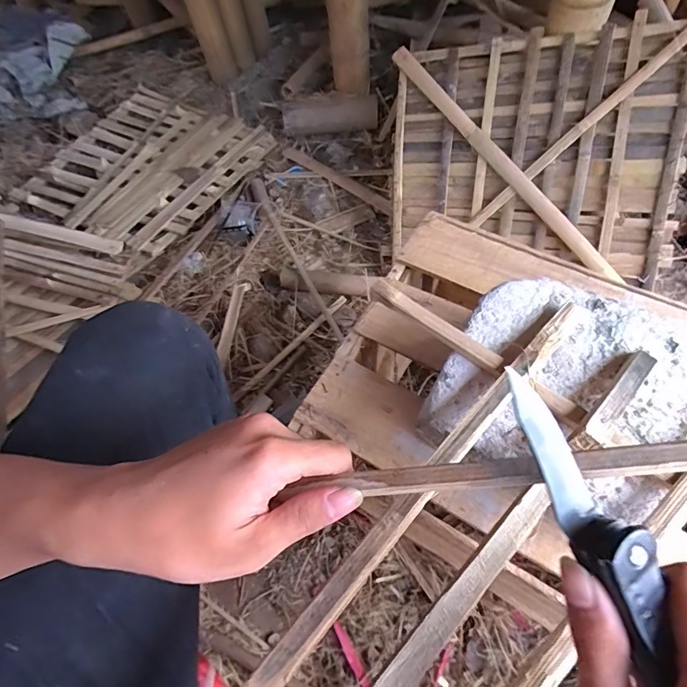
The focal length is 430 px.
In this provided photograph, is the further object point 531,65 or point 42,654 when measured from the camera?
point 531,65

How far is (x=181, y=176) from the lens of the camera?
1.090 m

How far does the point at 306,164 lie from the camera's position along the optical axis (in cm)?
111.9

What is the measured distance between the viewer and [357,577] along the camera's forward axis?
0.947 feet

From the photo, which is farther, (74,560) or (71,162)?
(71,162)

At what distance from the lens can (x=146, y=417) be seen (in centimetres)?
34.0

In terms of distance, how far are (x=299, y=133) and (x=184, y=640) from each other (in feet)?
3.842

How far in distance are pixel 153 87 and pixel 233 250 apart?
82.0 cm

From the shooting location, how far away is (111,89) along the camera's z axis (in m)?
1.372

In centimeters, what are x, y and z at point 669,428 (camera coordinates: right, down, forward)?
(26.3, 6.8, 34.3)

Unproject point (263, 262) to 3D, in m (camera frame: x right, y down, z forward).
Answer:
(-0.186, -0.190, 0.986)

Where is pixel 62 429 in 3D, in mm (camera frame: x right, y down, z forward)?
(-207, 62, 320)

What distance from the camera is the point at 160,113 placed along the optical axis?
1.272m

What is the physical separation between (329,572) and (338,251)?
0.670 m

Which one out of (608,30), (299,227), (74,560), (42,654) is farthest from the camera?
(299,227)

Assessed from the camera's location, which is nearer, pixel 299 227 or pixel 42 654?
pixel 42 654

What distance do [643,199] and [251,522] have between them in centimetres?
85.4

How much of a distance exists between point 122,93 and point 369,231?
40.73 inches

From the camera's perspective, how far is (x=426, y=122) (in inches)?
34.33

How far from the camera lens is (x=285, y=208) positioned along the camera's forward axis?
108.7 cm

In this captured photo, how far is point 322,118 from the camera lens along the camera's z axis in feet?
3.844

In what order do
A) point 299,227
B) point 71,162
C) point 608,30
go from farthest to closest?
point 71,162 > point 299,227 > point 608,30

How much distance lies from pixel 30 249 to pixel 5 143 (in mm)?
599
